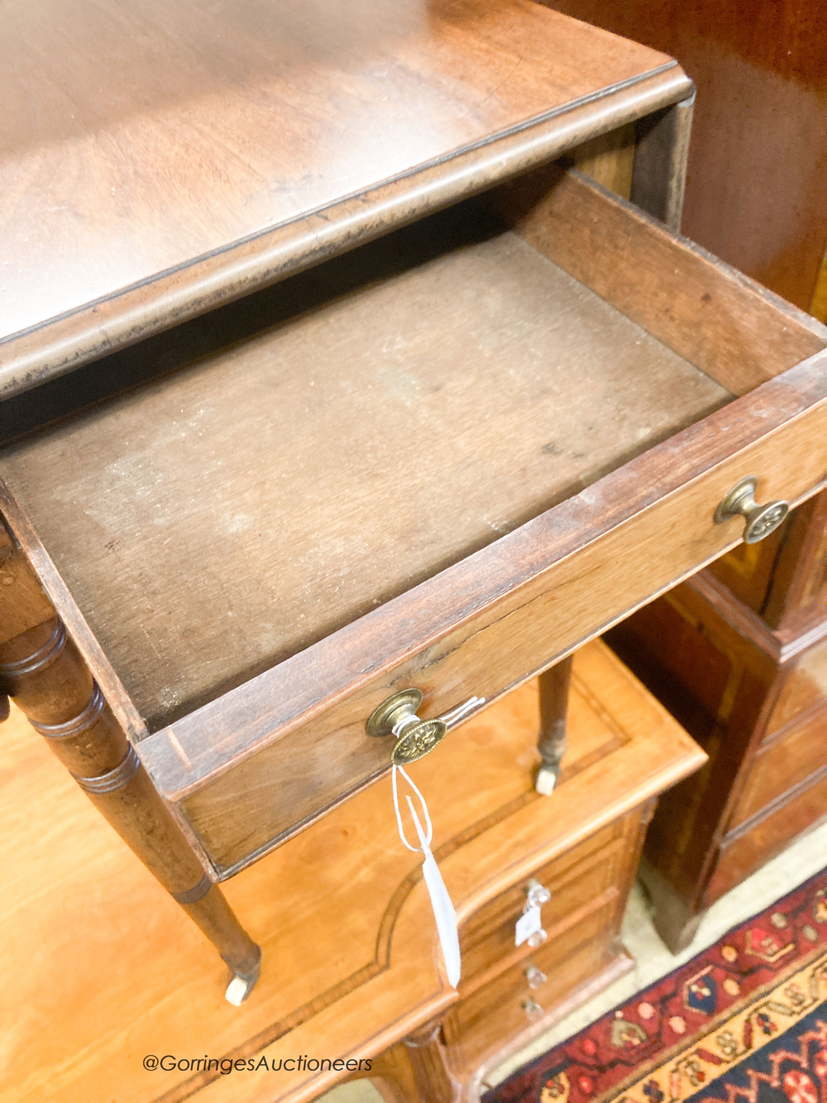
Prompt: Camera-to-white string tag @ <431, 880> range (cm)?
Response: 74.2

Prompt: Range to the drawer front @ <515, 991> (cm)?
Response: 120.9

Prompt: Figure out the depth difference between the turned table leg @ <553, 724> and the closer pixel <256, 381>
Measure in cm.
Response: 18.5

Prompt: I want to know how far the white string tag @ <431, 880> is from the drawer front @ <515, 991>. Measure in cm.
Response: 54.1

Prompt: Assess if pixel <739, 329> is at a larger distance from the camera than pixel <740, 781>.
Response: No.

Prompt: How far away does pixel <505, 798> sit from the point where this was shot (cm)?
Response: 103.6

